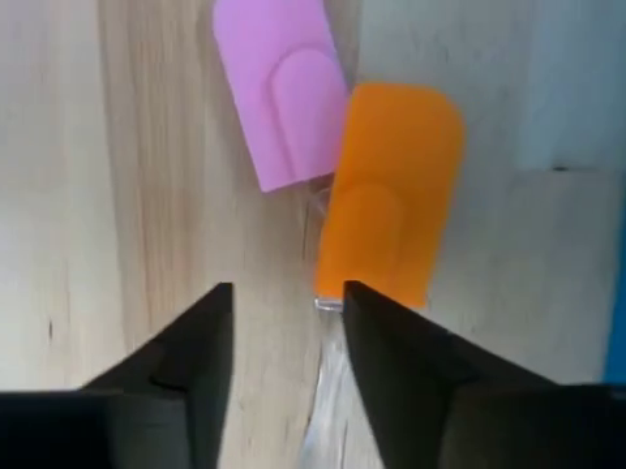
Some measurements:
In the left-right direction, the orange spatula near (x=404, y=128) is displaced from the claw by 2.7 centimeters to the right.
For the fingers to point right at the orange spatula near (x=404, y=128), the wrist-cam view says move up.
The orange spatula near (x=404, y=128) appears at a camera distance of 10.8 centimeters.
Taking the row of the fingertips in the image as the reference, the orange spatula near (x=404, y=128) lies above it.
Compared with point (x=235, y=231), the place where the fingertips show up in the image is lower.
